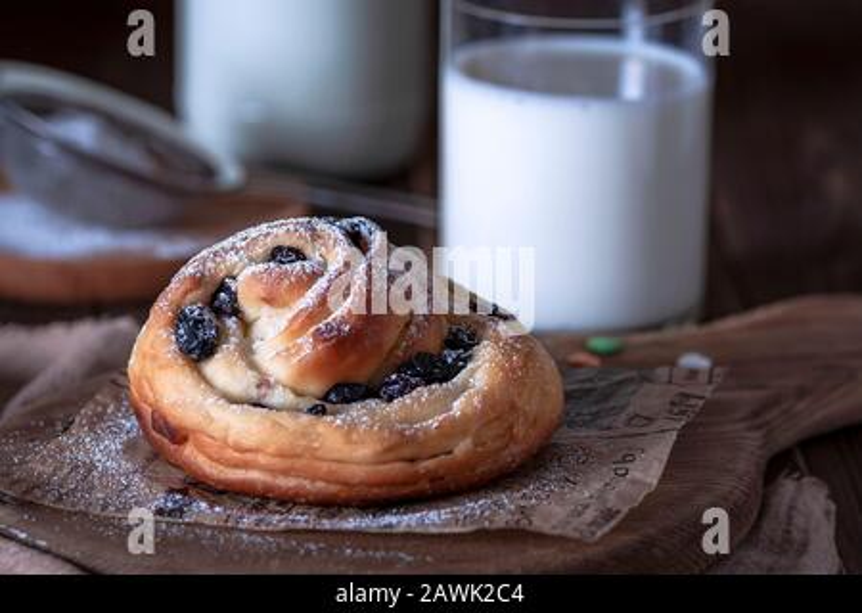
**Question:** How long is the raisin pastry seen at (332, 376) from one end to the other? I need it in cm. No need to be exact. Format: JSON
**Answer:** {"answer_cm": 10}

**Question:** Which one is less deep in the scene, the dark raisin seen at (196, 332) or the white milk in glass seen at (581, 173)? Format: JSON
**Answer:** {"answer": "dark raisin"}

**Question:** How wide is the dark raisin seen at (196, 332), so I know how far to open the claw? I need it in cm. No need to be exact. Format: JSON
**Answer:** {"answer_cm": 1}

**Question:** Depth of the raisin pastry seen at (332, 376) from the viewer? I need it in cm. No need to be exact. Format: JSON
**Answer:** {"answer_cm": 58}

